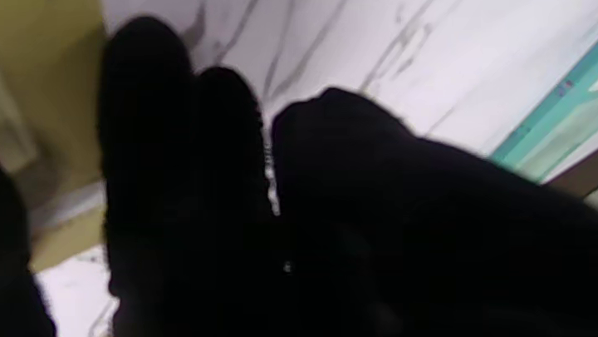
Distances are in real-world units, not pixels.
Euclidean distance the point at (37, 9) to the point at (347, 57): 90 mm.
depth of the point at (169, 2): 88 mm.
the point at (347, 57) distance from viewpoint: 141 mm.
